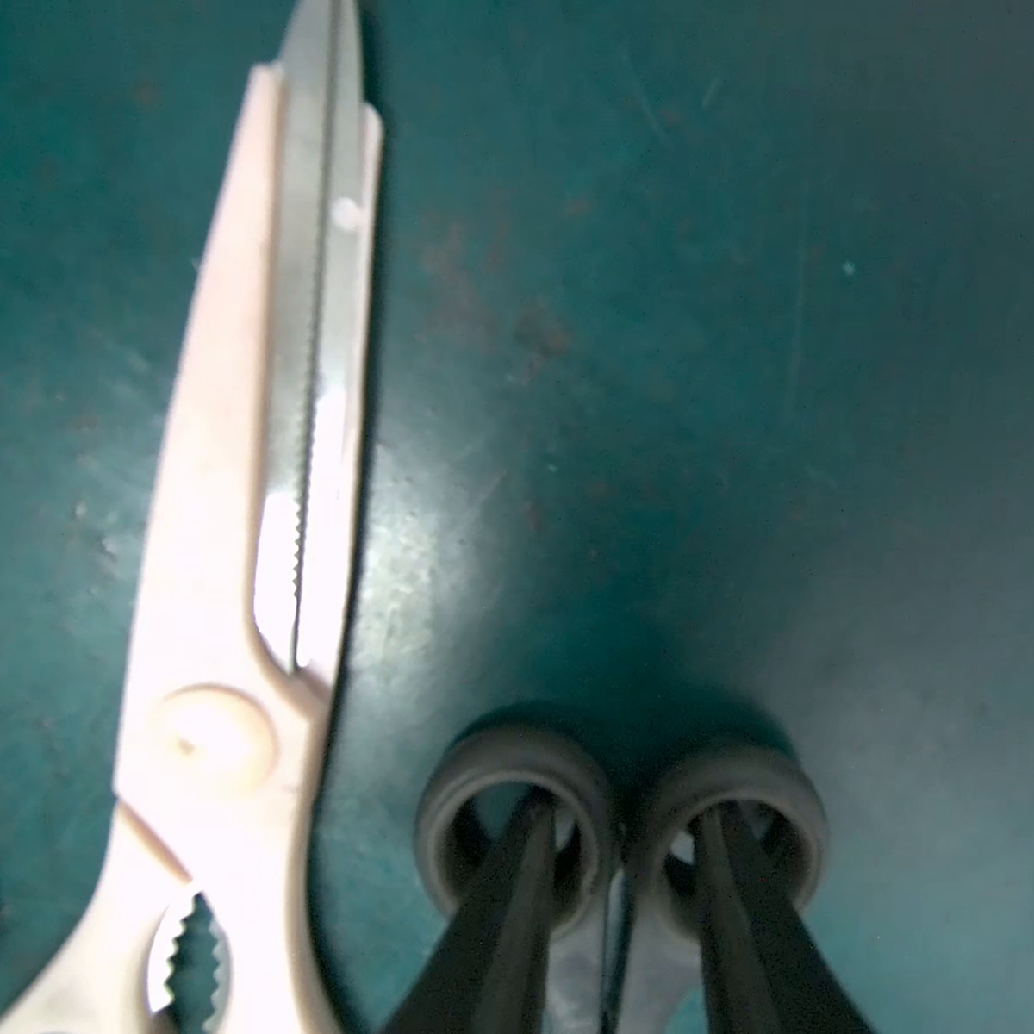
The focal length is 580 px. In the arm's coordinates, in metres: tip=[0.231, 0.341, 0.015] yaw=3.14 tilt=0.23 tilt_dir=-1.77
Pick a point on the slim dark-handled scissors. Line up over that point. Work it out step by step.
Slim dark-handled scissors: pixel (516, 738)
Spot straight below the gripper: (623, 847)
Offset right in the picture ≈ -0.017 m
Offset up in the picture ≈ 0.018 m
Picture right, in the arm's axes = (cos(yaw), sin(yaw)) = (cos(3.14), sin(3.14)) = (-1.000, 0.002)
Picture up, in the arm's axes = (-sin(yaw), cos(yaw)) = (-0.002, -1.000)
Move = offset right × picture right + offset up × picture up = -0.017 × (-1.000, 0.002) + 0.018 × (-0.002, -1.000) = (0.017, -0.018) m
Goal = tip + move = (0.231, 0.341) + (0.017, -0.018) = (0.248, 0.323) m
Distance to move = √(0.017² + (-0.018)²) = 0.025 m
Lined up before the move (within 0.02 m)? 0.025 ≥ 0.02, so no
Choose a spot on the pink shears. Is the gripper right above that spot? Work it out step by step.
Pink shears: pixel (232, 501)
Spot straight below the gripper: (623, 847)
Offset right in the picture ≈ -0.054 m
Offset up in the picture ≈ 0.054 m
Picture right, in the arm's axes = (cos(yaw), sin(yaw)) = (cos(3.14), sin(3.14)) = (-1.000, 0.002)
Picture up, in the arm's axes = (-sin(yaw), cos(yaw)) = (-0.002, -1.000)
Move = offset right × picture right + offset up × picture up = -0.054 × (-1.000, 0.002) + 0.054 × (-0.002, -1.000) = (0.054, -0.054) m
Goal = tip + move = (0.231, 0.341) + (0.054, -0.054) = (0.285, 0.287) m
Distance to move = √(0.054² + (-0.054)²) = 0.076 m
Lined up (within 0.02 m)? 0.076 ≥ 0.02, so no
